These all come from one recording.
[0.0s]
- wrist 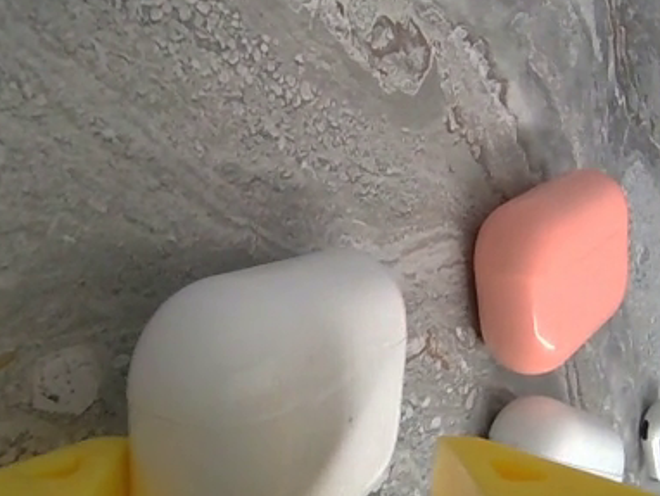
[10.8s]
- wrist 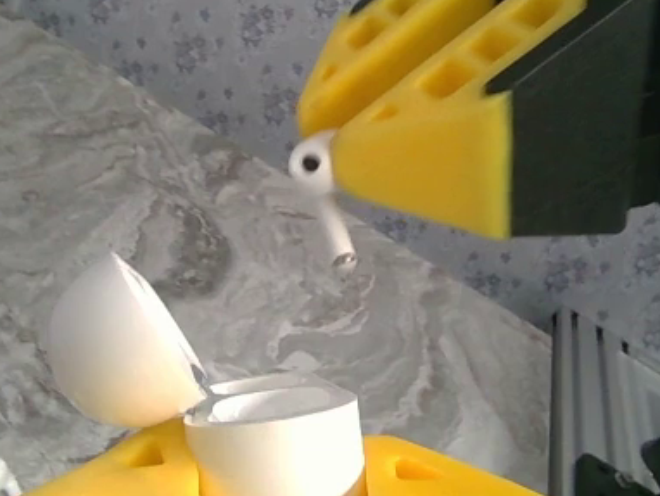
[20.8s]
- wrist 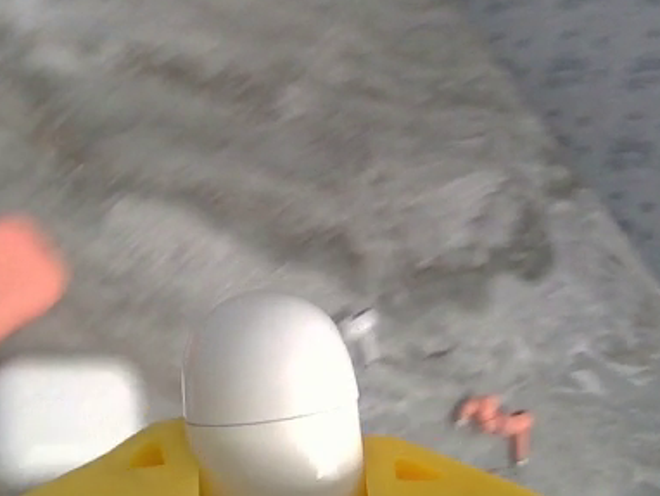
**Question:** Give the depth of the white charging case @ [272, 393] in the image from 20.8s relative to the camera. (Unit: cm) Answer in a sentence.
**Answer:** Along the camera's viewing axis, the white charging case @ [272, 393] in the image from 20.8s is 7.7 cm out.

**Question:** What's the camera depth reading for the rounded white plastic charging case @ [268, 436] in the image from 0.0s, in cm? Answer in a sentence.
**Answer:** The distance from the camera to the rounded white plastic charging case @ [268, 436] in the image from 0.0s comes out to 8.7 cm.

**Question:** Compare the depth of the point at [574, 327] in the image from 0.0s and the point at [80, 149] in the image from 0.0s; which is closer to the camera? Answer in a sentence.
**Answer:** Of the point at [574, 327] in the image from 0.0s and the point at [80, 149] in the image from 0.0s, the lower depth value goes to the point at [80, 149] in the image from 0.0s.

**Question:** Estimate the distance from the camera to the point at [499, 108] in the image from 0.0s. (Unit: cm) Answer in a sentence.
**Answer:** The range from the camera to the point at [499, 108] in the image from 0.0s is 17.7 cm.

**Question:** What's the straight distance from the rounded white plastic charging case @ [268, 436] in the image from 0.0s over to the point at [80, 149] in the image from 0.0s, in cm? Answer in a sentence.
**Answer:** The Euclidean distance from the rounded white plastic charging case @ [268, 436] in the image from 0.0s to the point at [80, 149] in the image from 0.0s measures 4.7 cm.

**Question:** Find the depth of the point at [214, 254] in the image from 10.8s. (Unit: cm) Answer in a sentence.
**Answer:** Looking through the camera, the point at [214, 254] in the image from 10.8s is about 53.7 cm away.

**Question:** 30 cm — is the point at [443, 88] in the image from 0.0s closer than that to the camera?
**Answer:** yes

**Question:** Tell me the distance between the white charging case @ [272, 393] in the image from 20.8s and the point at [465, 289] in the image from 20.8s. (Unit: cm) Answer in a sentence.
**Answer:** The actual distance between the white charging case @ [272, 393] in the image from 20.8s and the point at [465, 289] in the image from 20.8s is close to 41.8 cm.

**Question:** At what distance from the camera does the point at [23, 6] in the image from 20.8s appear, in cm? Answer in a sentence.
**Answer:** From where the picture was taken, the point at [23, 6] in the image from 20.8s is about 36.5 cm away.

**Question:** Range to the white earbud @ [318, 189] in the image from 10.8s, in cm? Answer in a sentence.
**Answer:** Seen from the camera, the white earbud @ [318, 189] in the image from 10.8s lies at a depth of 15.3 cm.

